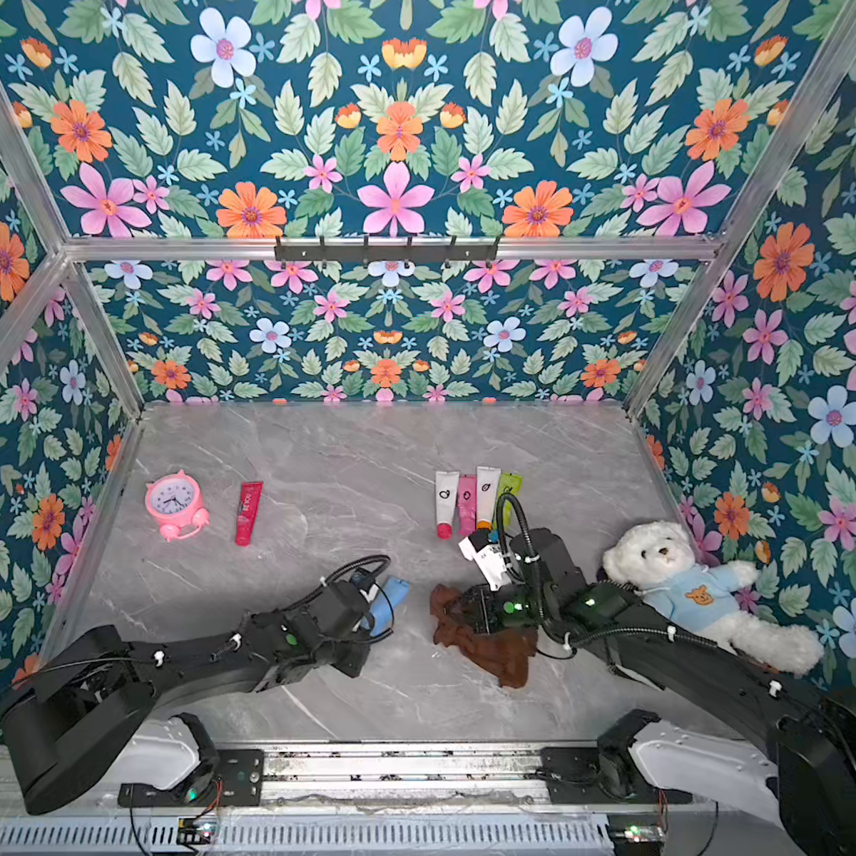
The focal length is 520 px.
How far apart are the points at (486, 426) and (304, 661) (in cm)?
74.0
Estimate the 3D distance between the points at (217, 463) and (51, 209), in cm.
54.1
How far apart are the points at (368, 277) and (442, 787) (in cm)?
86.4
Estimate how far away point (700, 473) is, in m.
1.04
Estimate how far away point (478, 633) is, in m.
0.72
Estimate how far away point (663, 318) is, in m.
1.08
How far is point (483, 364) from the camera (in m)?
1.17
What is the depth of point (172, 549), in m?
0.99
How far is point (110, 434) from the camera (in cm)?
117.0
